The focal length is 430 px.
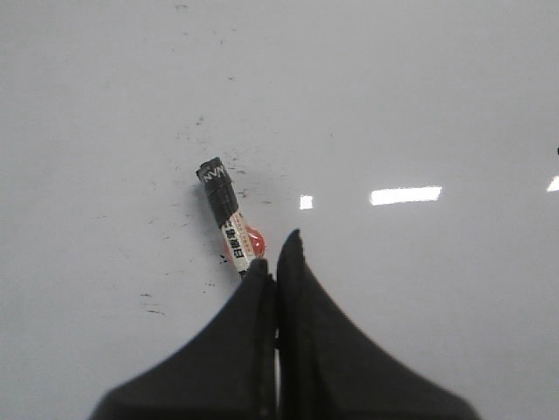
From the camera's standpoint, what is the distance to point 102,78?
1.091 ft

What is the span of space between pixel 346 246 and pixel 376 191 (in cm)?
4.8

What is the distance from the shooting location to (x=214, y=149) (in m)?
0.329

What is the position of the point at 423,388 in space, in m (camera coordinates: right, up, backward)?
(0.021, -0.029, -0.063)

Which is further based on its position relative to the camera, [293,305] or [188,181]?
[188,181]

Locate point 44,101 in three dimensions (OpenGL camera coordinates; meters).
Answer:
(-0.181, 0.069, -0.331)

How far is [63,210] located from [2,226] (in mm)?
46

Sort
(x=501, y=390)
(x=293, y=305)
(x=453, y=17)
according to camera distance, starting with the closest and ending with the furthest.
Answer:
(x=293, y=305)
(x=501, y=390)
(x=453, y=17)

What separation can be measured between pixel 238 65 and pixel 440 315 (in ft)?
0.796

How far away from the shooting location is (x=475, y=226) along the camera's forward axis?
1.068 feet

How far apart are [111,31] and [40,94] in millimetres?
73

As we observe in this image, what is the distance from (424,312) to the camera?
1.047 ft

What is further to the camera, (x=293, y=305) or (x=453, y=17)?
(x=453, y=17)

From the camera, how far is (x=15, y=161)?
1.072ft

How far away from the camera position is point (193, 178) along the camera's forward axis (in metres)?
0.327

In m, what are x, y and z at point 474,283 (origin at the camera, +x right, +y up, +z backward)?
(0.145, -0.069, -0.321)

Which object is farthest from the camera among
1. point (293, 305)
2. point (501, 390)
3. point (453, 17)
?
point (453, 17)

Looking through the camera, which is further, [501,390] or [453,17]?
[453,17]

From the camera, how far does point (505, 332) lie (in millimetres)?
317

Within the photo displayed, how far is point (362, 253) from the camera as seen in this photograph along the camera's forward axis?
0.324 m

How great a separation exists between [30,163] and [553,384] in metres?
0.419

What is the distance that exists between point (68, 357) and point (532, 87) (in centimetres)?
40.3

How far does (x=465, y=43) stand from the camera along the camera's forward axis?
33.7 centimetres
